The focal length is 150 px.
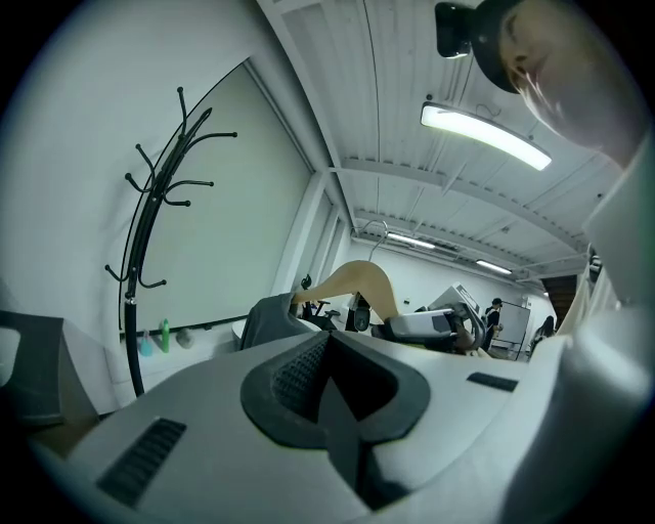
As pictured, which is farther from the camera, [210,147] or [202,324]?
[202,324]

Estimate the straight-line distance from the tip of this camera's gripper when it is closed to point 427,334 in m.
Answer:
0.093

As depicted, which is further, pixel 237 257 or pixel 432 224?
pixel 432 224

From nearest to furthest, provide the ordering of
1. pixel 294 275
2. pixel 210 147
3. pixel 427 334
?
pixel 427 334 → pixel 210 147 → pixel 294 275

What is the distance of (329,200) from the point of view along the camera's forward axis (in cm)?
282.2

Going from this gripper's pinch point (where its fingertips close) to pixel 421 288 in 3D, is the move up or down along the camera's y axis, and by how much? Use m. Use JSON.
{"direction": "down", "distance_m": 0.745}

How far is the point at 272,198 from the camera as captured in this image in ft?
4.883

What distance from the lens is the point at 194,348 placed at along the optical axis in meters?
0.857

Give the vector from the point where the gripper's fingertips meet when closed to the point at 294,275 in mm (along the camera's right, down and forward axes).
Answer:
(-479, 159, 1964)

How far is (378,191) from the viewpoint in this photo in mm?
2595

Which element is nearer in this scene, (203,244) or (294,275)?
(203,244)

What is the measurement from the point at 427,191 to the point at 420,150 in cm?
83.6

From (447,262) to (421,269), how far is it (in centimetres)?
80.4

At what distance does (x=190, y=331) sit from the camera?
1000 millimetres

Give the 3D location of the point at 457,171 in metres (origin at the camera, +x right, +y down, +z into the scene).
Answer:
(1.354, -0.934, 1.203)

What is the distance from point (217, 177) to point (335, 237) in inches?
116.46

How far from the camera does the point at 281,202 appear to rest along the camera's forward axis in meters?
1.643

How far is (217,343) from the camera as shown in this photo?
1.046 meters

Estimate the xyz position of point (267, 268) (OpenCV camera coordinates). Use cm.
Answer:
(-72.4, 9.9, 175.7)

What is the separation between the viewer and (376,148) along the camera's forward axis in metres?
1.661

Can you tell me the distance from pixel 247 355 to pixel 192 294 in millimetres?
1309

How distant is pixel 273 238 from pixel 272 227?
0.139m

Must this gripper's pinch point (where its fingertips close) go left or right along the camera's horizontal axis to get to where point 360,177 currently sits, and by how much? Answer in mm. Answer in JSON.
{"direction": "right", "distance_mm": 522}

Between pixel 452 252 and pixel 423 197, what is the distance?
2.369m

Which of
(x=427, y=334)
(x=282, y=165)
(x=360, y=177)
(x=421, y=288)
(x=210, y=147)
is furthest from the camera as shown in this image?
(x=421, y=288)

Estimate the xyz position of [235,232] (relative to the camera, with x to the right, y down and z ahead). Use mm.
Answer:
(-793, -236, 1196)

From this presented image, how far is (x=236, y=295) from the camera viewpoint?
4.537 ft
